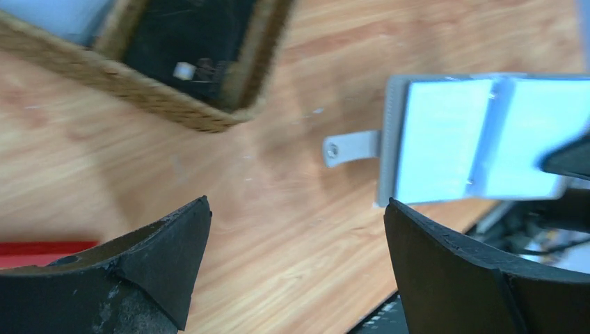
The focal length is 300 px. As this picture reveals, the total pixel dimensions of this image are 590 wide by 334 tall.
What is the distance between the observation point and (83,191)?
0.640 feet

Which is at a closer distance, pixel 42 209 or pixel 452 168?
pixel 42 209

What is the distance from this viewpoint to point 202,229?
136 mm

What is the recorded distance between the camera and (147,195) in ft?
0.698

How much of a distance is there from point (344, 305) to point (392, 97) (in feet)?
0.673

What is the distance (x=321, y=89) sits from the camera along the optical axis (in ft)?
0.916

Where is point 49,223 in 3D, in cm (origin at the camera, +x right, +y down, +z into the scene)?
(-15.8, 3.3, 18.7)

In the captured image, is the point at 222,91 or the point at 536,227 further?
the point at 536,227

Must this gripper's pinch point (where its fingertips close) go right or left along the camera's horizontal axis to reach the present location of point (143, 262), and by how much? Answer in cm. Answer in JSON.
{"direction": "left", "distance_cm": 4.3}

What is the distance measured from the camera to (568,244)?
19.36 inches

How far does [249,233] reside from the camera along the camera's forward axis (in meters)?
0.249

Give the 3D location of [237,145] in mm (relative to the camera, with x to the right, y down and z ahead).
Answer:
(-51, -20, 243)

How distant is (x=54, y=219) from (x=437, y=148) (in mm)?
265

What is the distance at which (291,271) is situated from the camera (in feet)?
0.880

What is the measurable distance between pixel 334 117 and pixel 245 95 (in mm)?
98

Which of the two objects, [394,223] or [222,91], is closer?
[394,223]

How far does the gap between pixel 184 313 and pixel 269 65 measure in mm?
143

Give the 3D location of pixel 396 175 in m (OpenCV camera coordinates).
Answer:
(0.075, 0.004, 0.235)

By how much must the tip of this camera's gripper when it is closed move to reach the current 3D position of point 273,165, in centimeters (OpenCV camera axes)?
(-2.2, -2.1, 10.9)

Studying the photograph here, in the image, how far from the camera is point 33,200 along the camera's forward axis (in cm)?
18.3

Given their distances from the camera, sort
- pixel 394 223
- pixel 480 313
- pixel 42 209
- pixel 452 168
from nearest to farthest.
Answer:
pixel 480 313
pixel 394 223
pixel 42 209
pixel 452 168

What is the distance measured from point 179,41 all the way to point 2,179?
13.7cm

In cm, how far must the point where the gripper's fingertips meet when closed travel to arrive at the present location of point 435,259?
7.2

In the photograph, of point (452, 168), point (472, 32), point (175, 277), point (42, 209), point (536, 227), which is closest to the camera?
point (175, 277)

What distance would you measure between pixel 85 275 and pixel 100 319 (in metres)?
0.013

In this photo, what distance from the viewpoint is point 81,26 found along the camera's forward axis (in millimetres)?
177

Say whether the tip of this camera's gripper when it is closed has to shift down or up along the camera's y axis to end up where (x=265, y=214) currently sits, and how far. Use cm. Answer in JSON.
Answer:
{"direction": "down", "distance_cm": 2.0}
